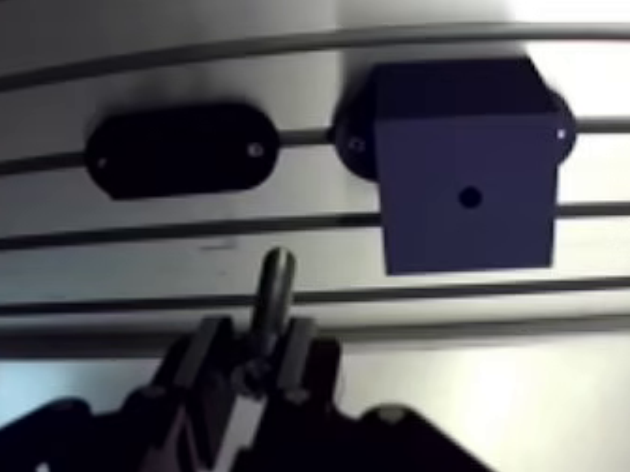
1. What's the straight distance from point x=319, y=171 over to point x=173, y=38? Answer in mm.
~102 mm
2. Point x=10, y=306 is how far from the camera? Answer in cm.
~44.5 cm
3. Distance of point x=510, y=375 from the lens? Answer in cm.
~42.0 cm
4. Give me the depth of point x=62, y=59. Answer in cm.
~34.8 cm
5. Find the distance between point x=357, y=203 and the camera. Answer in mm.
~378 mm
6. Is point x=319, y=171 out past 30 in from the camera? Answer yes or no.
No
